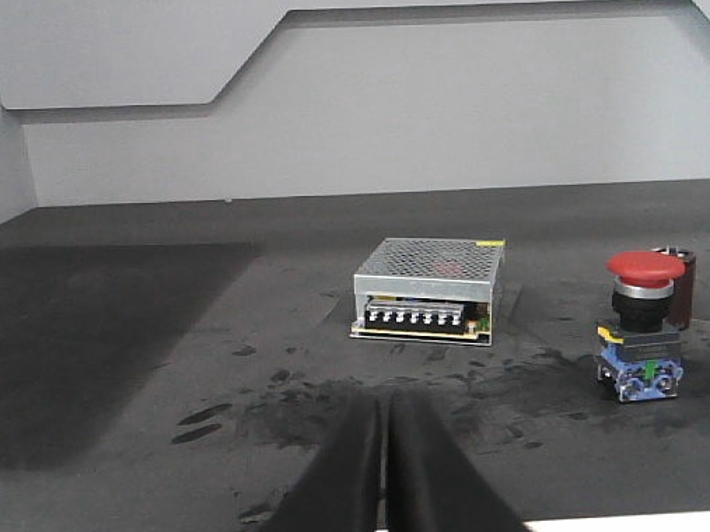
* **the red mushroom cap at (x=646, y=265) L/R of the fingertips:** Right
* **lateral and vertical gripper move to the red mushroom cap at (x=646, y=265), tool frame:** Right 14.2 cm and down 6.3 cm
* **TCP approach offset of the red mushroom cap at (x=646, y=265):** 23.9 cm
